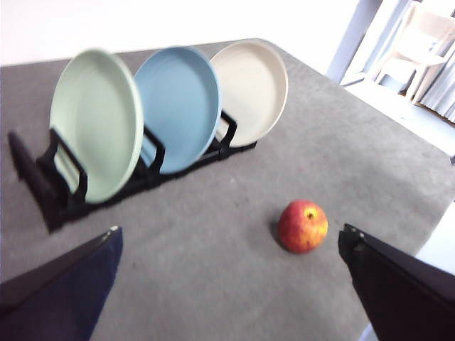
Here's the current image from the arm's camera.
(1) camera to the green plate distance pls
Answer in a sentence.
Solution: In camera coordinates, the green plate has a depth of 46.6 cm.
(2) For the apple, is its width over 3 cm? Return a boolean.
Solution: true
